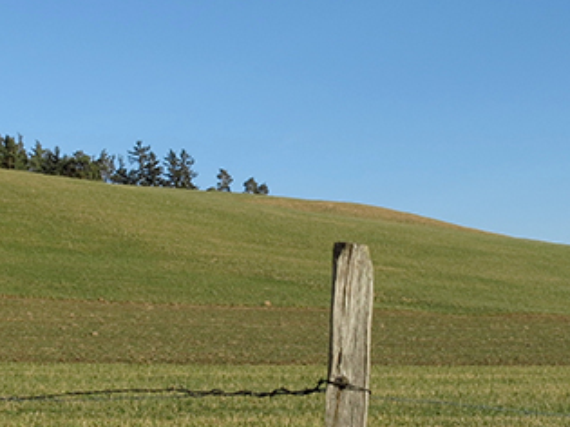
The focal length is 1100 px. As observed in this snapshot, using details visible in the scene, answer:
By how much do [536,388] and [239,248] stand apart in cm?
4360

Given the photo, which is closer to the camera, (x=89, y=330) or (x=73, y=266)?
(x=89, y=330)

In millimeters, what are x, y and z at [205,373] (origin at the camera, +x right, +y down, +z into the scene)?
(-1714, 3395, 23723)

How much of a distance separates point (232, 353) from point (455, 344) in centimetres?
1000

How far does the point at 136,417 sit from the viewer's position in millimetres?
13986

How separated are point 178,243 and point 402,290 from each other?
1375 centimetres

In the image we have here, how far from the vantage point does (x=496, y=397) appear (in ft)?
61.9

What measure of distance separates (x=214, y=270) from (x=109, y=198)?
74.2 feet

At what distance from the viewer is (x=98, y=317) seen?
3990 cm

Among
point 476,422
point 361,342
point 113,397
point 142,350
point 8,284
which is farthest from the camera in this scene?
point 8,284

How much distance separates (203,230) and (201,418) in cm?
5577

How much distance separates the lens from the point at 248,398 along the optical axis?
57.7 feet

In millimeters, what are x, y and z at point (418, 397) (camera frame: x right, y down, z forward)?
(2149, 2958, 18283)

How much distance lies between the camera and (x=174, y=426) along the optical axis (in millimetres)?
12884

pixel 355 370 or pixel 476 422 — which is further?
pixel 476 422

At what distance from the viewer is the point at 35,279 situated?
156ft

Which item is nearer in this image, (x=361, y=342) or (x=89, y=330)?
(x=361, y=342)

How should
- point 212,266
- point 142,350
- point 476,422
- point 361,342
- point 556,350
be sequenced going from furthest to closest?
point 212,266, point 556,350, point 142,350, point 476,422, point 361,342

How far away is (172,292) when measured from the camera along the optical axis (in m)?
48.2

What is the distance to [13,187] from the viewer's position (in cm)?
7301

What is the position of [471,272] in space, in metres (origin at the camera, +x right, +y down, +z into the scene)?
(11.11, 3.47, 67.38)

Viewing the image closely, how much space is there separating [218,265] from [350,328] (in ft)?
174

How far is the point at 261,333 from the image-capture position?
3775 cm
